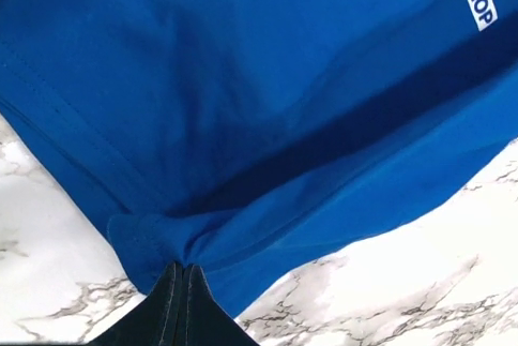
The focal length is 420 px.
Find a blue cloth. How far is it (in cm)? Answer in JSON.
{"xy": [246, 117], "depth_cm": 21.3}
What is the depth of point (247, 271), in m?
0.24
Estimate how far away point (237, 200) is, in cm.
22.3
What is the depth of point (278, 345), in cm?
27.7
